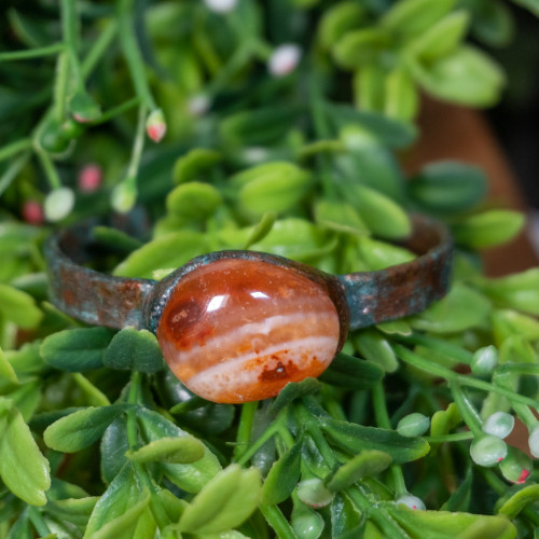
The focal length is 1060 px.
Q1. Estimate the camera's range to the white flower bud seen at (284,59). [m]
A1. Roughly 0.221 m from the viewpoint.

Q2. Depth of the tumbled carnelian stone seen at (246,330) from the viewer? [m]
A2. Roughly 0.145 m.

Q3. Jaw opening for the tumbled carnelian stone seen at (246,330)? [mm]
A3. Just about 25 mm.

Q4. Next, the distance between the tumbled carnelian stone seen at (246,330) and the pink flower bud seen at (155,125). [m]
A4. About 0.049 m apart.

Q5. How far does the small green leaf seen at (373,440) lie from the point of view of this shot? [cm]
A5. Around 15.1 cm.

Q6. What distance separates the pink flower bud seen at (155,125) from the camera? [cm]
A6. About 17.7 cm from the camera.

